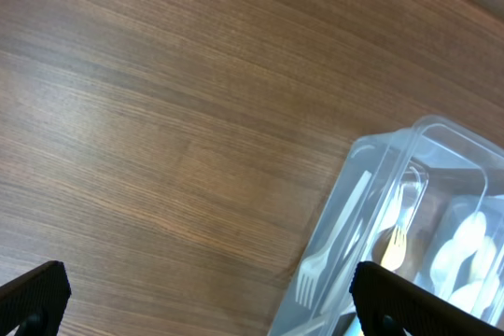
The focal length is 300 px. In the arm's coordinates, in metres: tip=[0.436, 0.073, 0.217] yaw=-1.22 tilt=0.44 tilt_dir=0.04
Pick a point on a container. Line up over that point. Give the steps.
Container: at (423, 183)
Going straight down, the gripper lands at: (181, 192)
Gap right in the picture: about 0.287 m
Gap up in the picture: about 0.010 m
Picture right, in the arm's axes = (cos(yaw), sin(yaw)) = (cos(-1.22), sin(-1.22)) = (0.344, -0.939)
Picture up, in the arm's axes = (-sin(yaw), cos(yaw)) = (0.939, 0.344)
Move = gap right * picture right + gap up * picture up = 0.287 * (0.344, -0.939) + 0.010 * (0.939, 0.344) = (0.108, -0.266) m
Goal = tip + move = (0.436, 0.073) + (0.108, -0.266) = (0.544, -0.193) m
Distance to move = sqrt(0.108^2 + (-0.266)^2) = 0.287 m
Already lined up (within 0.02 m)? 0.287 >= 0.02, so no
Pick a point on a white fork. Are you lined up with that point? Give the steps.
White fork: at (313, 264)
Going straight down, the gripper lands at: (181, 192)
Gap right in the picture: about 0.150 m
Gap up in the picture: about -0.084 m
Picture right, in the arm's axes = (cos(yaw), sin(yaw)) = (cos(-1.22), sin(-1.22)) = (0.344, -0.939)
Picture up, in the arm's axes = (-sin(yaw), cos(yaw)) = (0.939, 0.344)
Move = gap right * picture right + gap up * picture up = 0.150 * (0.344, -0.939) + (-0.084) * (0.939, 0.344) = (-0.027, -0.170) m
Goal = tip + move = (0.436, 0.073) + (-0.027, -0.170) = (0.409, -0.097) m
Distance to move = sqrt((-0.027)^2 + (-0.170)^2) = 0.172 m
Lined up (within 0.02 m)? 0.172 >= 0.02, so no
